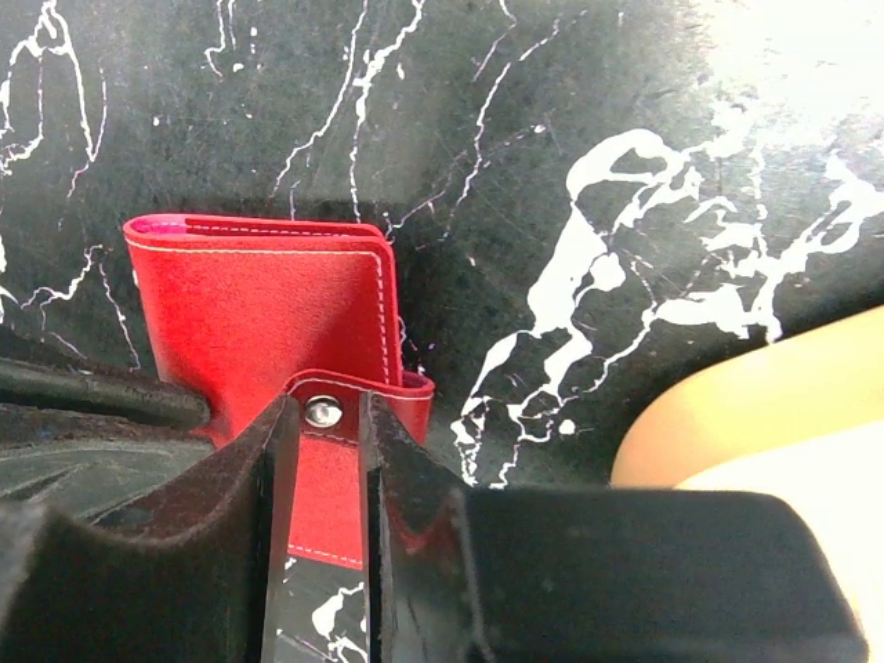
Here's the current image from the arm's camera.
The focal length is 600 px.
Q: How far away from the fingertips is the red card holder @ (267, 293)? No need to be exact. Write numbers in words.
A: Three centimetres.
